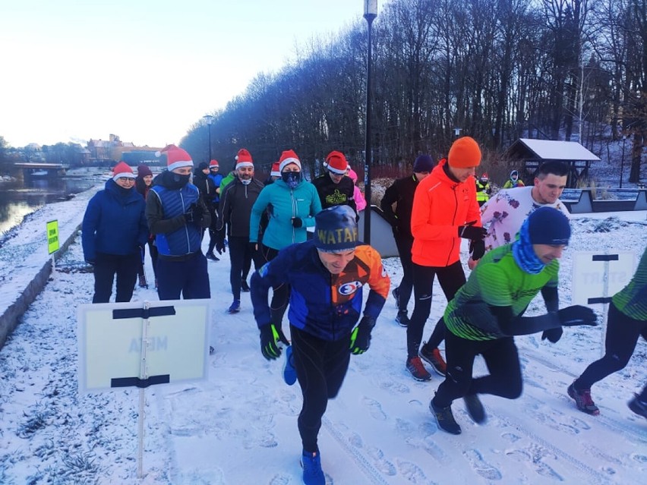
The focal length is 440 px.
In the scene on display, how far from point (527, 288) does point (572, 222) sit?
13874 mm

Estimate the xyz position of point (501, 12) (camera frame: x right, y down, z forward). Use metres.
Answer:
(15.81, -20.43, 39.31)

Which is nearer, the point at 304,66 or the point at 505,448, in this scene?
the point at 505,448

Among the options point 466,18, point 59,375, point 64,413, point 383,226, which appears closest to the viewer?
point 64,413

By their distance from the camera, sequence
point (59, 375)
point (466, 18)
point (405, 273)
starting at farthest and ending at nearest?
point (466, 18) > point (405, 273) > point (59, 375)

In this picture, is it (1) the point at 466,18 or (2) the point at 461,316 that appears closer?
(2) the point at 461,316

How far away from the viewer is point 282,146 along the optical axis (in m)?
47.5

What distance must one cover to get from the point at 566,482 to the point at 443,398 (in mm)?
877

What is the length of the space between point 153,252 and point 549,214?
6005mm

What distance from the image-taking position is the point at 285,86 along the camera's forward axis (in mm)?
47375

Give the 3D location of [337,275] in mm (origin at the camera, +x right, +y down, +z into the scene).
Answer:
(84, 196, 2654)

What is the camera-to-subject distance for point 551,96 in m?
41.7

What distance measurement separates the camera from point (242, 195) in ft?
20.6

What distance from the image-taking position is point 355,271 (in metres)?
2.72

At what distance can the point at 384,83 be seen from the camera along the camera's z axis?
37.7 metres

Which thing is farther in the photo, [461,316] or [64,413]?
[64,413]

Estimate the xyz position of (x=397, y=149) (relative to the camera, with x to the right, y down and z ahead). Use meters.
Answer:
(6.32, -7.91, 37.81)

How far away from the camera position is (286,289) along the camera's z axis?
2.94 metres

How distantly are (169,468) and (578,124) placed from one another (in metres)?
48.2

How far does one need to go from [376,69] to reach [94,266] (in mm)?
37152

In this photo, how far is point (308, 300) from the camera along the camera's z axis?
2684mm

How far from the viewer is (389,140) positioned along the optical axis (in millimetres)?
38031

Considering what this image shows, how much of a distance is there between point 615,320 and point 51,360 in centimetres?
520
